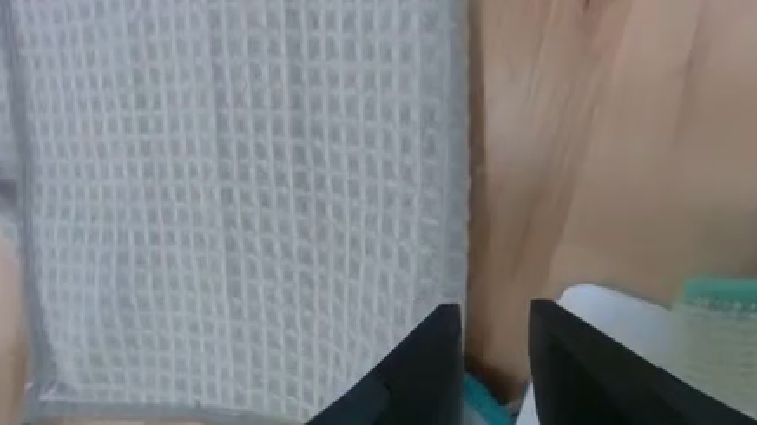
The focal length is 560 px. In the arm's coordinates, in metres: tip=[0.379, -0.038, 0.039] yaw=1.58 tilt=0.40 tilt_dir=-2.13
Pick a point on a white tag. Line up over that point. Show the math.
White tag: at (608, 314)
Where the gripper would land: (536, 276)
Offset right in the image ~ 0.020 m
Offset up in the image ~ -0.009 m
Image right, in the arm's axes = (cos(yaw), sin(yaw)) = (cos(1.58), sin(1.58)) = (-0.009, 1.000)
Image up, in the arm's axes = (-sin(yaw), cos(yaw)) = (-1.000, -0.009)
Move = offset right * image right + offset up * image up = 0.020 * (-0.009, 1.000) + (-0.009) * (-1.000, -0.009) = (0.009, 0.020) m
Goal = tip + move = (0.379, -0.038) + (0.009, 0.020) = (0.388, -0.018) m
Distance to move = sqrt(0.009**2 + 0.020**2) = 0.022 m
Lined up before the move (within 0.02 m)? 0.022 >= 0.02, so no
